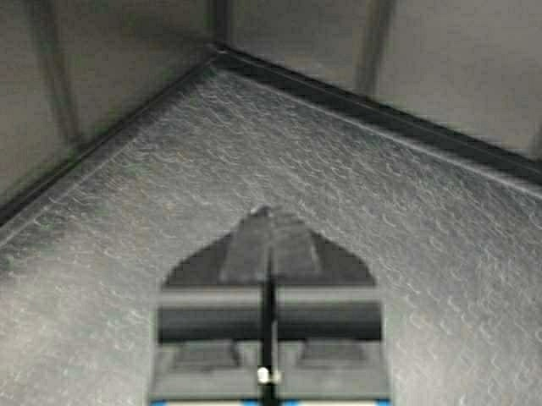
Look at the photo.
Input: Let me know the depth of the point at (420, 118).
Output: 1.450 m
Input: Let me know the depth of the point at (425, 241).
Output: 1.235 m
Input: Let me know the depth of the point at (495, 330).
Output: 1.085 m
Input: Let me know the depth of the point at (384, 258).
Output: 1.198 m
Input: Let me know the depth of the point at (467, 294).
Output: 1.141 m
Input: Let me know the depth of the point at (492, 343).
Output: 1.064 m
